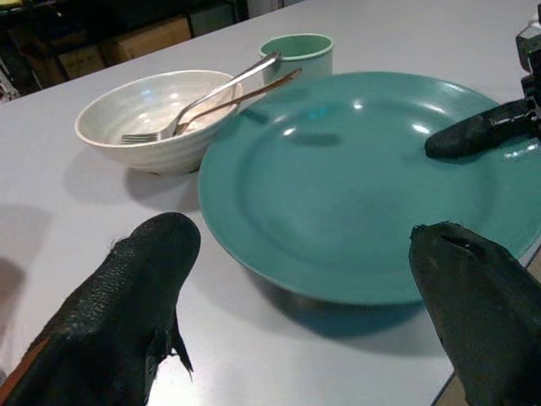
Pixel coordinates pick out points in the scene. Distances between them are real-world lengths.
### Please compute the straight-line distance between pixel (274, 245) and pixel (521, 162). A rough figure will do. Don't use digits.
seventeen centimetres

### How far away from the viewer does pixel (92, 135) sit? A rough figure will do. Don't use digits.
thirty-one centimetres

### How far is pixel (434, 315) from where the picture was taken? A rough figure will do. Don't use digits.
nine centimetres

### Which one's nearer, pixel (308, 390) or pixel (274, 245)?
pixel (308, 390)

### Estimate how far from the lens pixel (237, 226) is. A rough figure will do. Don't use digits.
twenty-two centimetres

### Depth estimate for pixel (521, 162), please. A rough figure will do. Don't use digits.
twenty-two centimetres

### distance camera pixel (445, 190)
A rough figure will do. Don't use digits.
twenty-four centimetres

